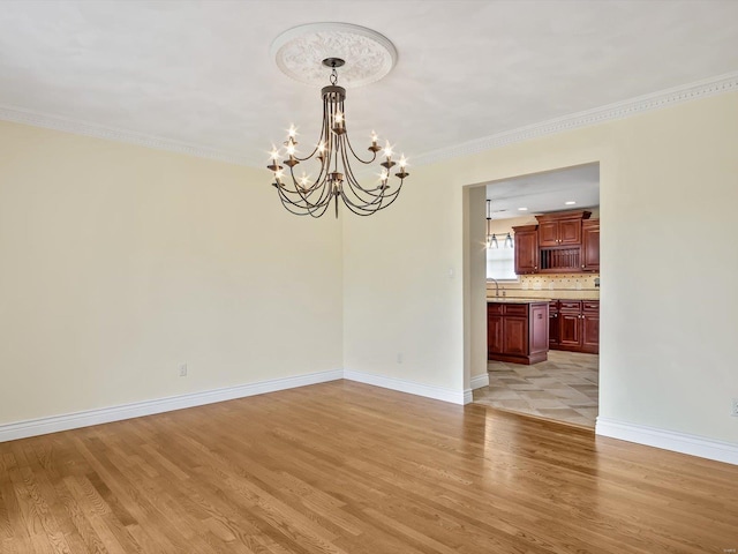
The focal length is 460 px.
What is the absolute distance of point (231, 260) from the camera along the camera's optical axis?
526 centimetres

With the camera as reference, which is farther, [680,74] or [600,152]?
[600,152]

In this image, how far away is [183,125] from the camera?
422 cm

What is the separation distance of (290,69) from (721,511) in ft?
12.2

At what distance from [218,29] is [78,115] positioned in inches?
86.2

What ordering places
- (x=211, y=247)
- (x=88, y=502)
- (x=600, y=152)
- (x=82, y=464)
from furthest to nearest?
(x=211, y=247) → (x=600, y=152) → (x=82, y=464) → (x=88, y=502)

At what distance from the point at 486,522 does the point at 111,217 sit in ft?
13.5

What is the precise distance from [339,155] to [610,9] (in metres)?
3.19

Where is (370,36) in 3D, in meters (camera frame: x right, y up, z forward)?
(0.01, 1.40, 2.66)

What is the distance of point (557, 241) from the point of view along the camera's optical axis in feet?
28.7

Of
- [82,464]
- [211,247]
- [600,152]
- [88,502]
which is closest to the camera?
[88,502]

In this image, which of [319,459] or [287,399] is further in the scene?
[287,399]

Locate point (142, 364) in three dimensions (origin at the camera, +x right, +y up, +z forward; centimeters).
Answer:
(-226, -87, 457)

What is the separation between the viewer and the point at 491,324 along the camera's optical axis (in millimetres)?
7387

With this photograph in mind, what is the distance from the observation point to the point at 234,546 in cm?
228

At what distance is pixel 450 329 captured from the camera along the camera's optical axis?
5.09 m

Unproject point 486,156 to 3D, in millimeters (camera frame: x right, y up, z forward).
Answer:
(1214, 1250, 4746)

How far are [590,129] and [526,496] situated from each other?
9.99 feet

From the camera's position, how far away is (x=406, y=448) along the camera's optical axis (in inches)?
144

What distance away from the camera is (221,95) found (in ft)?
11.5

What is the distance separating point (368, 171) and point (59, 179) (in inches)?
132

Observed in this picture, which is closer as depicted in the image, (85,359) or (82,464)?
(82,464)

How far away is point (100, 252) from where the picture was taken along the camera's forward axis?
434cm
